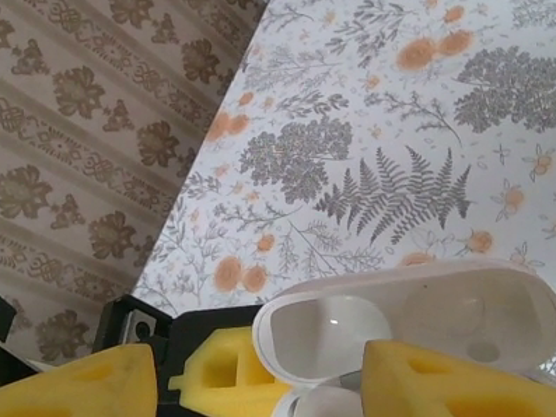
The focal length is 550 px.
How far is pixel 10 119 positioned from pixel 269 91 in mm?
314

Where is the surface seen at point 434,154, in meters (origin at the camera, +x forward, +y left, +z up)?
(0.501, -0.142, 0.050)

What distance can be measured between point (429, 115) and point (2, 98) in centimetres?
47.2

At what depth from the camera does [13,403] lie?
2.82 inches

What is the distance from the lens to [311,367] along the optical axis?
0.119 meters

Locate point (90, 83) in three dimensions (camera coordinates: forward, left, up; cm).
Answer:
(67.9, 24.1, 16.1)

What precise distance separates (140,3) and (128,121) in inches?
6.31

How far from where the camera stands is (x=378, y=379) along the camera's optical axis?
86 millimetres

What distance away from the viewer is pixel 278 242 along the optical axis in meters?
0.574

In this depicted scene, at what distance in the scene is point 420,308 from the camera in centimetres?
10.7

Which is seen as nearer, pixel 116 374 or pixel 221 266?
pixel 116 374

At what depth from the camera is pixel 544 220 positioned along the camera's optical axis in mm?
421

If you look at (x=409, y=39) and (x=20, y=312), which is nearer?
(x=409, y=39)

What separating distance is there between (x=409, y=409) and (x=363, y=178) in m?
0.477

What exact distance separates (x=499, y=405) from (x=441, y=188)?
427 millimetres

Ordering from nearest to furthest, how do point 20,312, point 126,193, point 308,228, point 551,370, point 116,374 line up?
1. point 116,374
2. point 551,370
3. point 308,228
4. point 20,312
5. point 126,193

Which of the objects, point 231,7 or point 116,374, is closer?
point 116,374

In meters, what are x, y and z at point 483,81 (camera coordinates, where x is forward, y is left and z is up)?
(0.501, -0.189, 0.117)

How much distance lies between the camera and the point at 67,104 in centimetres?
66.3

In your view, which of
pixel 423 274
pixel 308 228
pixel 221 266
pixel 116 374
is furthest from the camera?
pixel 221 266

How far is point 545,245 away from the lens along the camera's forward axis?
1.354 feet

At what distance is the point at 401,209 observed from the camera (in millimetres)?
500

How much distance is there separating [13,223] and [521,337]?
2.121ft
